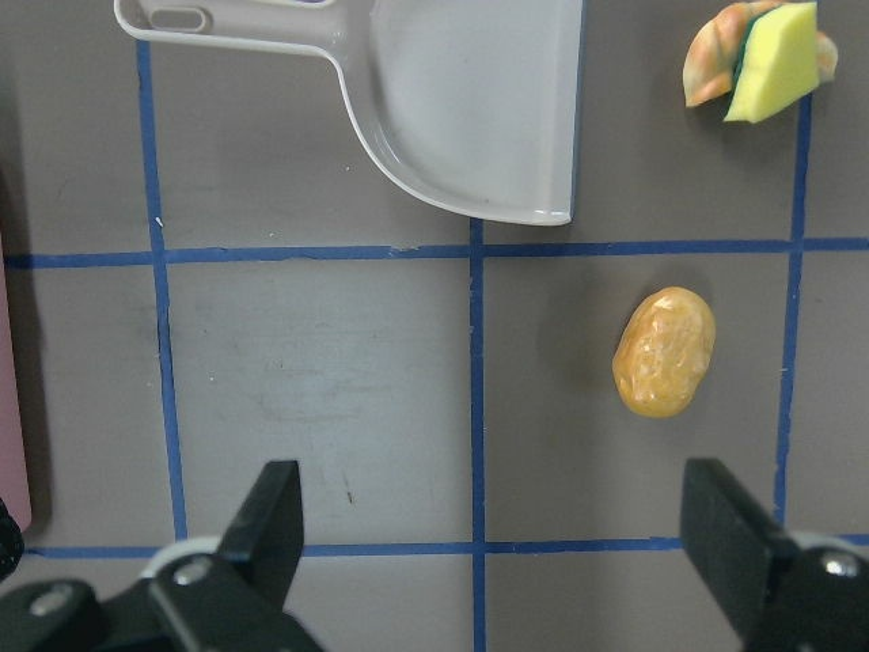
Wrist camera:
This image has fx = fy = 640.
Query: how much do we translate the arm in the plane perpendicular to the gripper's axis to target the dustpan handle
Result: Left: 132 mm, up: 173 mm.
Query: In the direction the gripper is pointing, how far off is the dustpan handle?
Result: About 284 mm.
